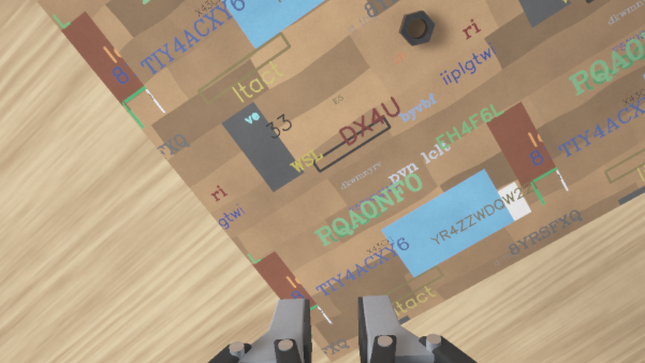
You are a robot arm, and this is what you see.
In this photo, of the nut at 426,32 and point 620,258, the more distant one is point 620,258.
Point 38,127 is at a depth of 293 millimetres.
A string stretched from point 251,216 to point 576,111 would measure 201 millimetres.
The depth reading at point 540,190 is 304 millimetres.
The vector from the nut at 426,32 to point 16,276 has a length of 294 millimetres.
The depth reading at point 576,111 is 287 millimetres.
